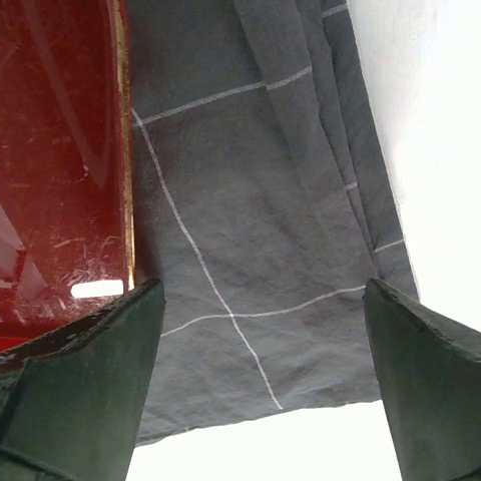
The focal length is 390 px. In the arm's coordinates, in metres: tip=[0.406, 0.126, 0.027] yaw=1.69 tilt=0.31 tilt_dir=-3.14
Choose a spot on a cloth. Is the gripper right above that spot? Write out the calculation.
Cloth: at (268, 222)
Spot straight below the gripper: (262, 273)
Offset right in the image ≈ 0.002 m
Offset up in the image ≈ 0.023 m
Image right, in the arm's axes = (cos(yaw), sin(yaw)) = (cos(1.69), sin(1.69)) = (-0.119, 0.993)
Image up, in the arm's axes = (-sin(yaw), cos(yaw)) = (-0.993, -0.119)
Move = offset right × image right + offset up × image up = 0.002 × (-0.119, 0.993) + 0.023 × (-0.993, -0.119) = (-0.023, -0.001) m
Target = tip + move = (0.406, 0.126) + (-0.023, -0.001) = (0.383, 0.125) m
Distance to move = √((-0.023)² + (-0.001)²) = 0.023 m
Lined up (within 0.02 m)? 0.023 ≥ 0.02, so no
